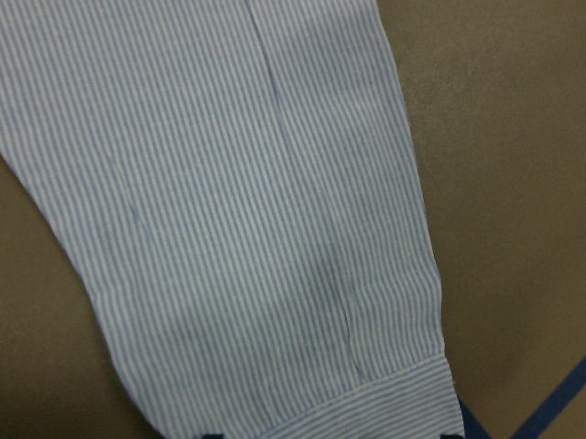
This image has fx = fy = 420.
Operator: The spot at (x=127, y=198) nearer to the lens than the spot at (x=492, y=366)? Return a boolean.
Robot: True
